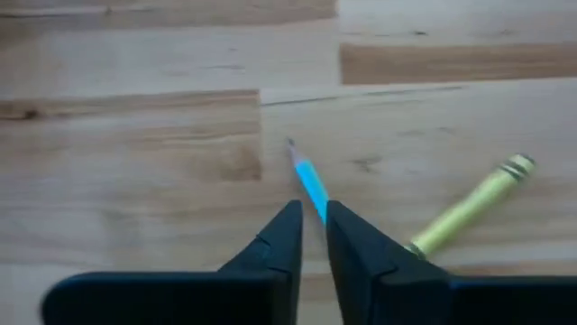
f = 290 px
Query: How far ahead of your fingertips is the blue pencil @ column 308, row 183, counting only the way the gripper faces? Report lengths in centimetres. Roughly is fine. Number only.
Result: 3
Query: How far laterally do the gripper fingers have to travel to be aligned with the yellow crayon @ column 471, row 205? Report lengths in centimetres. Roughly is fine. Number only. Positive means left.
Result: -7
